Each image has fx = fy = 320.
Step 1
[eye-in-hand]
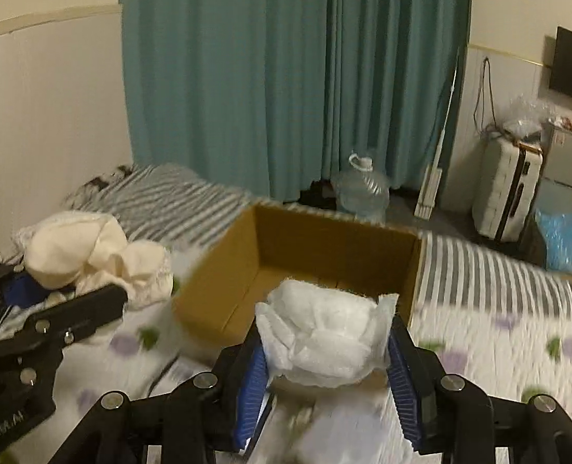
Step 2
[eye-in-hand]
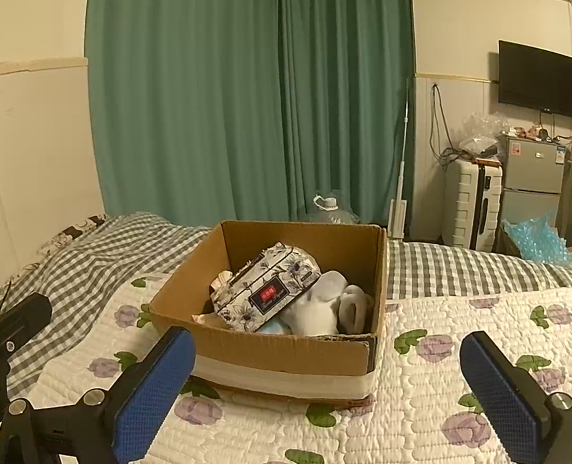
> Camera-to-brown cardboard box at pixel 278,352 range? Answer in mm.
approximately 252 millimeters
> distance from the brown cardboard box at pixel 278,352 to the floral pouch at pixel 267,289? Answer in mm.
approximately 88 millimeters
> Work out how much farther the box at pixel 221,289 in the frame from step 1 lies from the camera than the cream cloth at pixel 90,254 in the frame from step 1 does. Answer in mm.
approximately 250 millimeters
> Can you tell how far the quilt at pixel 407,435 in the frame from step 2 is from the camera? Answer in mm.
approximately 237 millimeters
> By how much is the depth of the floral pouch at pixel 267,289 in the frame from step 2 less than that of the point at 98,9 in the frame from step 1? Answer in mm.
224 millimeters
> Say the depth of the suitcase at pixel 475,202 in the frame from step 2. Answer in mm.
approximately 1539 millimeters
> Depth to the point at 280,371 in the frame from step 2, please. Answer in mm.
approximately 264 millimeters
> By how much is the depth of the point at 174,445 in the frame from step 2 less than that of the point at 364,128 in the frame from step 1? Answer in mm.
1861 millimeters
